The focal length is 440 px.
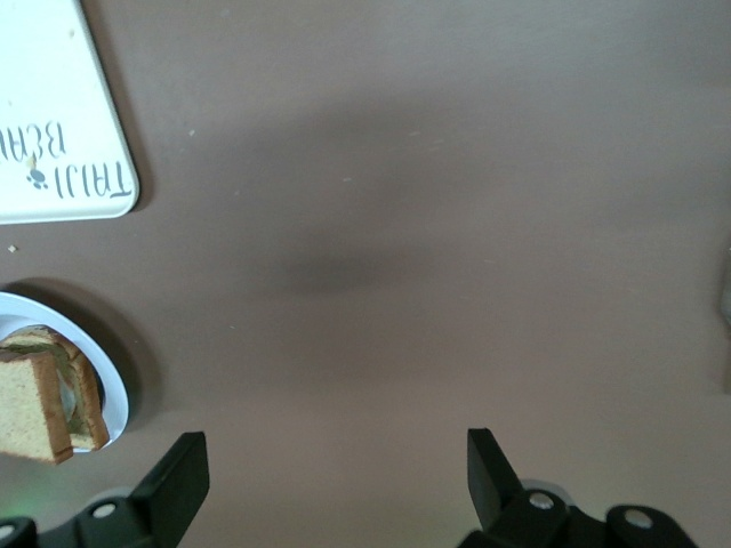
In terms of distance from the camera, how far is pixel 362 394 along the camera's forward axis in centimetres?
45.3

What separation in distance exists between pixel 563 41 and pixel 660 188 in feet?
0.43

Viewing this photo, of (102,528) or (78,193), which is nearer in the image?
(102,528)

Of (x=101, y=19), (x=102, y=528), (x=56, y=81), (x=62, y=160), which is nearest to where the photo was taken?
(x=102, y=528)

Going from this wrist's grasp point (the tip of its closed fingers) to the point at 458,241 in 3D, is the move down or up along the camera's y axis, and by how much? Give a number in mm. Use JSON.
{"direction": "up", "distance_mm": 88}

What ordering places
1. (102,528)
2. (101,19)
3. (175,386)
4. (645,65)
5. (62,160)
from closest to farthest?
(102,528), (645,65), (101,19), (62,160), (175,386)

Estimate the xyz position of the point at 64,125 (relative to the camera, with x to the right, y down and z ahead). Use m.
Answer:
(-0.260, -0.129, 0.375)

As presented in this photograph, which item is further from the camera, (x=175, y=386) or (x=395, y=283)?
(x=175, y=386)

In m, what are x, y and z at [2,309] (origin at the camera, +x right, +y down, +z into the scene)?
(-0.371, 0.035, 0.444)

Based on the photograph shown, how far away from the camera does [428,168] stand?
346mm

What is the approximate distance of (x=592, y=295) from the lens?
369 mm

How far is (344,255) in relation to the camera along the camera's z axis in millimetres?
389

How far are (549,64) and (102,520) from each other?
1.120 ft

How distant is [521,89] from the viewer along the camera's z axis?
31.2cm

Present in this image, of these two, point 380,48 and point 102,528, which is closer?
point 102,528

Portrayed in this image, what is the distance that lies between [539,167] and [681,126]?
0.10 meters

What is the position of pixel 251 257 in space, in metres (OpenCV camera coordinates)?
(-0.107, -0.017, 0.406)

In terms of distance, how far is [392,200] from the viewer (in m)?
0.36

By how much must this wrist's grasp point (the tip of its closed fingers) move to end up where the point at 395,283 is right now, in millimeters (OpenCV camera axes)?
(35, -53, 229)

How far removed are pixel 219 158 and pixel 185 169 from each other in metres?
0.04

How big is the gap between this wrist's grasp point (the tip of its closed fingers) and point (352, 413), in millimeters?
315

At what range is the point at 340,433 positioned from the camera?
18.96 inches

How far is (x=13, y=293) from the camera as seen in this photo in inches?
18.64

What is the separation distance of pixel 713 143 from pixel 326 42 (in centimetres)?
28.4

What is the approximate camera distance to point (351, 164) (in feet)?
1.16

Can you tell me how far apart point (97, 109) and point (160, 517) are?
36.2 cm

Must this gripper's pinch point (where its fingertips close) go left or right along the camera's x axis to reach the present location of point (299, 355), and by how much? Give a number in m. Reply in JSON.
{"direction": "left", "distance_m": 0.058}
